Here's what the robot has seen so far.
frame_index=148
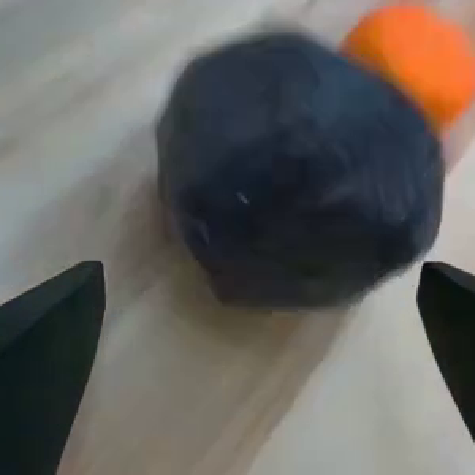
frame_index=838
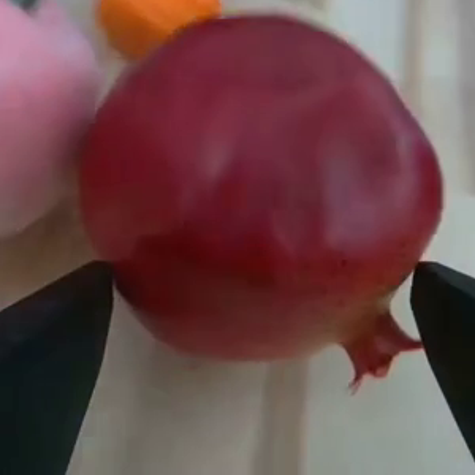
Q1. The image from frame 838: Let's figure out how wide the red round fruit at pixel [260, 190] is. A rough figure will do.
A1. 7 centimetres

